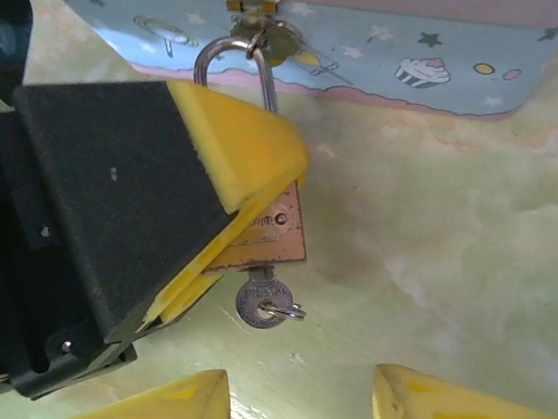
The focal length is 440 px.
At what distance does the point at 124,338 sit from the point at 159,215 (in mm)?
30

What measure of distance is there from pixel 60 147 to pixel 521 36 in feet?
0.370

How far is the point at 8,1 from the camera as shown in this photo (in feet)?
0.458

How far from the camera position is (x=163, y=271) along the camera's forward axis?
90mm

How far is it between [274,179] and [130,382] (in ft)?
0.374

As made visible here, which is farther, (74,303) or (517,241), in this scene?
(517,241)

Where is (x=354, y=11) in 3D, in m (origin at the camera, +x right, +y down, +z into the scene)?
(0.020, -0.052, 0.115)

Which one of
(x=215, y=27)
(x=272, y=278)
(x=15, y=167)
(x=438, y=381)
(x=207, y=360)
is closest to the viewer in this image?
(x=438, y=381)

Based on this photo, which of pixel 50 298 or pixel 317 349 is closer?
pixel 50 298

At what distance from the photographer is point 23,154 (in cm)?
10.0

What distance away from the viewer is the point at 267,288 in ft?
0.402

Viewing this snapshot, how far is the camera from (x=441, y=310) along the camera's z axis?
0.480 feet

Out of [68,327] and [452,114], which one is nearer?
[68,327]

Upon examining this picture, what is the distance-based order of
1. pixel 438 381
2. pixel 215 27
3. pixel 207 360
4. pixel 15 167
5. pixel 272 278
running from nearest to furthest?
1. pixel 438 381
2. pixel 15 167
3. pixel 272 278
4. pixel 215 27
5. pixel 207 360

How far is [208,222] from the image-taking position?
0.306 ft

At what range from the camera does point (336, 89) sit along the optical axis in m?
0.166

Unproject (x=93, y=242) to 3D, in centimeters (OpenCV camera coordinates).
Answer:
(-3.8, 0.7, 9.1)

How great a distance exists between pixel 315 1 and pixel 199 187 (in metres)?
0.061

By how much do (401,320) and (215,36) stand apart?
11.7 centimetres

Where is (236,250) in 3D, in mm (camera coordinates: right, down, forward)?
(-11, 11, 117)

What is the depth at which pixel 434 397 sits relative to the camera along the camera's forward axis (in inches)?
2.82

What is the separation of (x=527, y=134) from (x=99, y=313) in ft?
0.486

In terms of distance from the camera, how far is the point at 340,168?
167 mm
